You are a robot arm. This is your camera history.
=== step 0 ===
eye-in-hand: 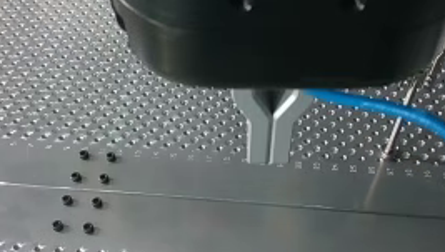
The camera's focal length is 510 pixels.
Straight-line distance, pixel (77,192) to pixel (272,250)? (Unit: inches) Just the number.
8.3
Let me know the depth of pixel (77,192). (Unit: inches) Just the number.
20.9
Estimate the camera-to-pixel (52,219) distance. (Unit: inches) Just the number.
20.0
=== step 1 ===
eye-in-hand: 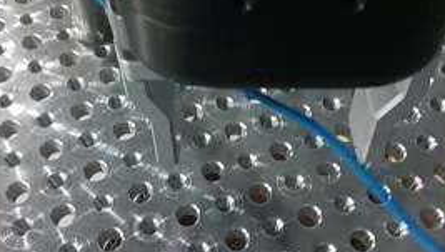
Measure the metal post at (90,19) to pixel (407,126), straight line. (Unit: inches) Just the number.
5.5
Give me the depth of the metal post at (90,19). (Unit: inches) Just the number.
8.6
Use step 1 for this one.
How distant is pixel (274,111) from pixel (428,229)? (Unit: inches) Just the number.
2.9
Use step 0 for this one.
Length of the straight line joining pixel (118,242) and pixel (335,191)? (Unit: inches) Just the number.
9.0
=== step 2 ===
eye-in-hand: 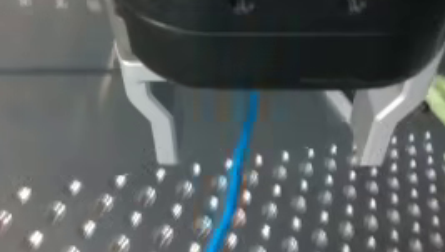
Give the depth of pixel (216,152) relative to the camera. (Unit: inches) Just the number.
10.3
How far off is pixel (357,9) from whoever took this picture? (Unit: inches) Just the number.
3.1
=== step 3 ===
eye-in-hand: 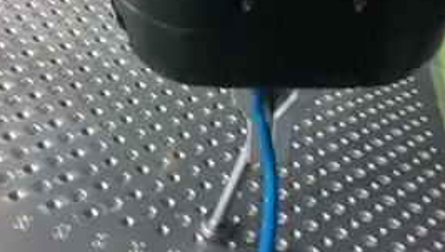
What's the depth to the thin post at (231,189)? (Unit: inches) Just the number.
10.6
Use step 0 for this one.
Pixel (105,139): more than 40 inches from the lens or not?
No
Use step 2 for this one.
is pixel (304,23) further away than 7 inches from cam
No
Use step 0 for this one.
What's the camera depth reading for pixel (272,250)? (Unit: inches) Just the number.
19.1
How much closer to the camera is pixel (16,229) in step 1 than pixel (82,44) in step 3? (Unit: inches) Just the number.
8.0
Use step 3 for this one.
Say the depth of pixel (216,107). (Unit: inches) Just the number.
14.9
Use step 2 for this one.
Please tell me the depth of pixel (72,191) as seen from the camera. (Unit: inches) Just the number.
8.3
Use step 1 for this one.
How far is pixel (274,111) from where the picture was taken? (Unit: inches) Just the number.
8.2
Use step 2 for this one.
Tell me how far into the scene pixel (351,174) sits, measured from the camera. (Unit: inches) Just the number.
11.6
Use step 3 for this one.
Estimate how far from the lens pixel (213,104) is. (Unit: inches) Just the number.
14.9
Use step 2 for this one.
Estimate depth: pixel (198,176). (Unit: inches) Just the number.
9.7
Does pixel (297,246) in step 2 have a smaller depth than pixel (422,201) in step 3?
Yes
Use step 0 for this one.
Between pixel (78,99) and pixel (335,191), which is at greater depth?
pixel (78,99)
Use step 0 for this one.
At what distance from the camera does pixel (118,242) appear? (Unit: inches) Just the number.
19.3
